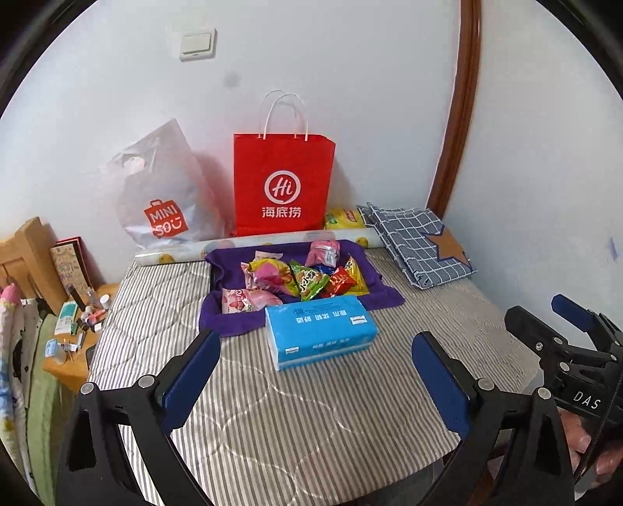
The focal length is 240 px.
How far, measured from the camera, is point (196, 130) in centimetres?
48.3

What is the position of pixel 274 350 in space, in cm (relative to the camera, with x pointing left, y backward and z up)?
(6.0, -32.3, -12.1)

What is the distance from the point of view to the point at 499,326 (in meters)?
0.443

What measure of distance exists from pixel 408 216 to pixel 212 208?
58.3 centimetres

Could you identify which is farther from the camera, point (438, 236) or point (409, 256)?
point (438, 236)

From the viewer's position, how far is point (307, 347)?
31.5 centimetres

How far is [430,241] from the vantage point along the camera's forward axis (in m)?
0.663

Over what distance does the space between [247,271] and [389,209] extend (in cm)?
49.6

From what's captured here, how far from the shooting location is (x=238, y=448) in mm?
225

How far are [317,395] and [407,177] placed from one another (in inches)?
28.71

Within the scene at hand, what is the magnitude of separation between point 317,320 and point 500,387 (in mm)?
382

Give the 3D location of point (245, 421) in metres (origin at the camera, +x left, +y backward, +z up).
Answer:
(0.094, -0.258, -0.206)

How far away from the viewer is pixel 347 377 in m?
0.335

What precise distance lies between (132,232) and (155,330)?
27.1cm

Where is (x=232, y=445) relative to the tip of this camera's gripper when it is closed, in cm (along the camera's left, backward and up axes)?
(10.6, -9.6, -19.3)

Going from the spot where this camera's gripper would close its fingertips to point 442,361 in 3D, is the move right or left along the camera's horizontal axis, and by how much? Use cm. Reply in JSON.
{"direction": "right", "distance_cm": 5.0}

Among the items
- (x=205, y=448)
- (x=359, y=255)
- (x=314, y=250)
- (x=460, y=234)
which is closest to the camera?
(x=205, y=448)

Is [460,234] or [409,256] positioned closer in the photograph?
[409,256]

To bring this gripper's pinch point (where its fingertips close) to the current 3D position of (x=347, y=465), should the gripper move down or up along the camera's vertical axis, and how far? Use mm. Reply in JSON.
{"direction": "down", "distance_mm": 216}

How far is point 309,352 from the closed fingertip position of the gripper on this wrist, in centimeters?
21.3

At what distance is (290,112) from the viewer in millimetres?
527

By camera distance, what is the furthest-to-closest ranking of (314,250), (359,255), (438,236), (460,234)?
(460,234) → (438,236) → (359,255) → (314,250)

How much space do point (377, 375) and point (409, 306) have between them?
0.644ft

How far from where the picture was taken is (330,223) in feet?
2.169

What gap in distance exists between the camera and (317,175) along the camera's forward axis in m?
0.544

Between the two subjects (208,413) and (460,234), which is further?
(460,234)

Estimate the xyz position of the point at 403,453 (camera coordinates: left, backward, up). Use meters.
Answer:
(-0.118, -0.234, -0.253)
